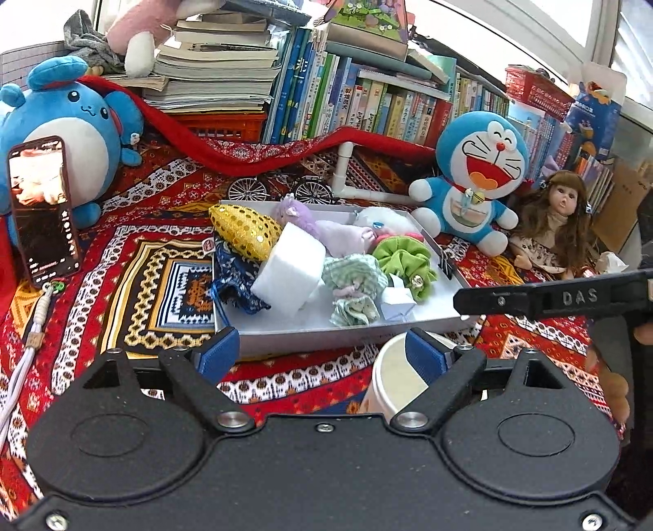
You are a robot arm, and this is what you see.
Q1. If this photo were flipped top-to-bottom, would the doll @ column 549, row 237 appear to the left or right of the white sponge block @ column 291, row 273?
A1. right

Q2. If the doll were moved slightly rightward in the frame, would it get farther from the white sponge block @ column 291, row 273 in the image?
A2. yes

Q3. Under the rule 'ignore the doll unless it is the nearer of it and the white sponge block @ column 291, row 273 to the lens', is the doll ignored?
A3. yes

